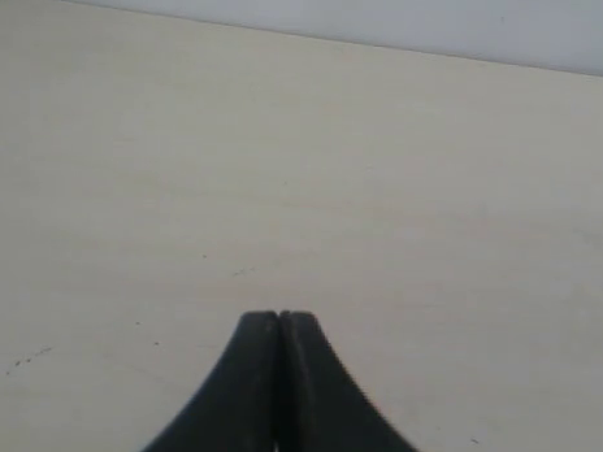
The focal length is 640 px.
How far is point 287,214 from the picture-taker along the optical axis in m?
0.423

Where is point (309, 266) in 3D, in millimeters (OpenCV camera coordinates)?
(5, 25, 388)

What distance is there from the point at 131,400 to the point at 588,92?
1.749 ft

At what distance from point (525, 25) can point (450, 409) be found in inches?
17.80

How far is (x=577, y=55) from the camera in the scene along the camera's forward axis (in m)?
0.660

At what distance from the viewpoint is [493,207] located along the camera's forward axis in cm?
46.3

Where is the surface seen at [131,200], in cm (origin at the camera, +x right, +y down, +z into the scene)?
(-11.0, -1.6, 41.1)

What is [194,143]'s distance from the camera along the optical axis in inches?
18.57

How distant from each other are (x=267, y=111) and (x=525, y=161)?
21.2cm

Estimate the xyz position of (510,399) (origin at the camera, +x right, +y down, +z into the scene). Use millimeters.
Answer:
(105, 87, 336)

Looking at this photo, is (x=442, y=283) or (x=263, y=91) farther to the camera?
(x=263, y=91)

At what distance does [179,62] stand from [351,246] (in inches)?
10.44

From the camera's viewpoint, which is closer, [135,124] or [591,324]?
[591,324]

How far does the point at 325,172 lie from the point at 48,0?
366 millimetres

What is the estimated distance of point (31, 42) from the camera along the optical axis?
557mm

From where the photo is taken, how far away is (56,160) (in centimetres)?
43.1

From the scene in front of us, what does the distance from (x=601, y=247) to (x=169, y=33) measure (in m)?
0.420

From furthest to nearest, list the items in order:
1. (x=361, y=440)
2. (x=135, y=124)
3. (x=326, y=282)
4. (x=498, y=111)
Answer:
(x=498, y=111), (x=135, y=124), (x=326, y=282), (x=361, y=440)

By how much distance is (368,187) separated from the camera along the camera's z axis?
46.1cm

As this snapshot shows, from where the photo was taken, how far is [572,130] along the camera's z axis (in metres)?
0.570

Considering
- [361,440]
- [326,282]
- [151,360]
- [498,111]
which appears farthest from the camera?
[498,111]

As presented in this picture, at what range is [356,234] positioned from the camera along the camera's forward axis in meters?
0.418
